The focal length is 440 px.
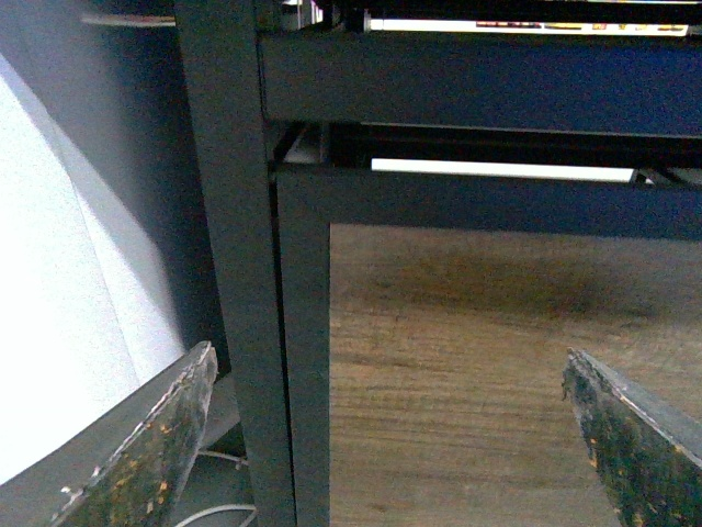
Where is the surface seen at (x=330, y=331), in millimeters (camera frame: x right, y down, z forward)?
(-12, 39, 273)

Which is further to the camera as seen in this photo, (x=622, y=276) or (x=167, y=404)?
(x=622, y=276)

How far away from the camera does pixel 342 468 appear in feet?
1.138

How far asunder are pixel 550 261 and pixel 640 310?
66 mm

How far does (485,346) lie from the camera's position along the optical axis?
275mm

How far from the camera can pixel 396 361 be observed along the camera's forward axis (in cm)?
28.7

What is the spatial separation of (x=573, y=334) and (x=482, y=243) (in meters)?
0.089

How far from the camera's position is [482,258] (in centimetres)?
24.0

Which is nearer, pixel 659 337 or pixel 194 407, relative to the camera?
pixel 194 407

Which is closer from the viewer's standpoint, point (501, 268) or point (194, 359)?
point (194, 359)

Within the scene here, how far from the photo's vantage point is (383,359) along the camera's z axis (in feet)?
0.939

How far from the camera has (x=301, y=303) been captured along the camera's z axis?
0.856 ft

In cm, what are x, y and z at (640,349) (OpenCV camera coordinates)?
(17.8, 5.0, 26.6)

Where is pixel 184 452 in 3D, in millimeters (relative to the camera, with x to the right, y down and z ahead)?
(-33, 37, 86)

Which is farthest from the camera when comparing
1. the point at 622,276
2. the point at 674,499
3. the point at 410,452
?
the point at 410,452

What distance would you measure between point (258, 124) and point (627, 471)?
18.1cm

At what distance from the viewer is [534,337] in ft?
0.878

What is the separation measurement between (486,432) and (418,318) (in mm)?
115

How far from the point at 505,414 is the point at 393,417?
78 mm

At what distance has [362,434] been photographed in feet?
1.069

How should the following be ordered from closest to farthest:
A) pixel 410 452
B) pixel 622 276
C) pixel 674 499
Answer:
1. pixel 674 499
2. pixel 622 276
3. pixel 410 452

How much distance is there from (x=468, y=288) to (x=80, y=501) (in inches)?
8.67

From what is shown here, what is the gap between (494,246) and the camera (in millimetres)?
235
